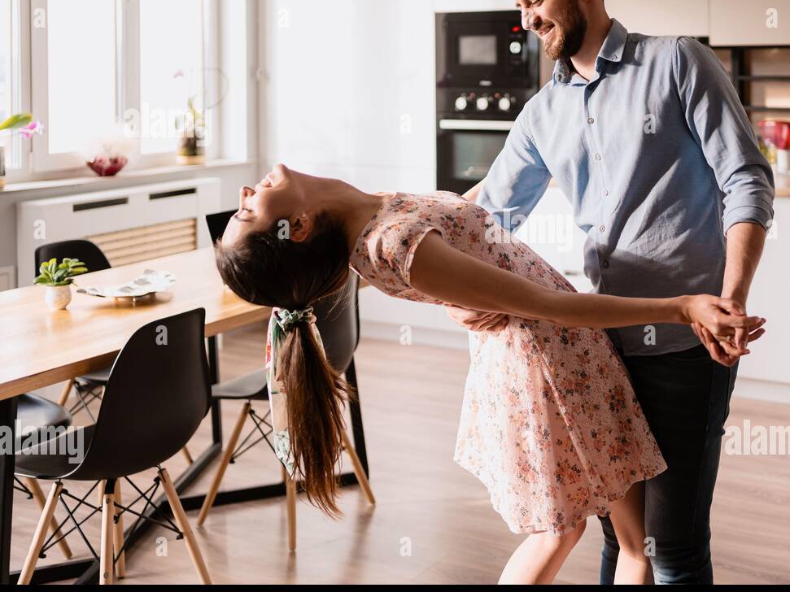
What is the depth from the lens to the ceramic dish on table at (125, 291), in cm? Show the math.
Opposite edges: (88, 296), (172, 274)
Real size across the line of sight: about 24.4 cm
Size in the image = sqrt((172 - 88)^2 + (296 - 274)^2) = 87 px
Focal length: about 1100 px
Depth = focal length * real size / size in the image = 1100 * 24.4 / 87 = 308.5 cm
